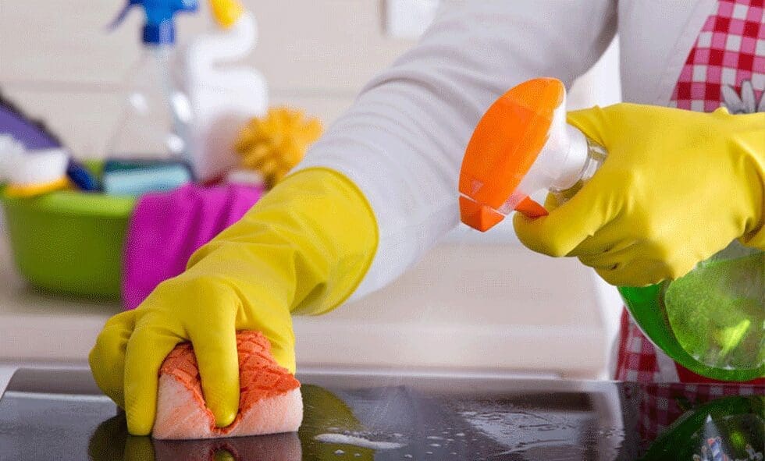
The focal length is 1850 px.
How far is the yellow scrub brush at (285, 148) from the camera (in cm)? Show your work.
Edges: (319, 119), (264, 185)
True span across the line of sight ≈ 9.8 cm
Span in pixels = √((319 − 264)² + (185 − 119)²) = 86 px
Depth = focal length × true span / span in pixels = 1850 × 9.8 / 86 = 210.8 cm
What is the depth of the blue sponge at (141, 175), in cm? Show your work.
Edges: (101, 177), (192, 177)
True span across the line of sight ≈ 9.8 cm
Span in pixels = 192 − 101 = 91 px
Depth = focal length × true span / span in pixels = 1850 × 9.8 / 91 = 199.2 cm
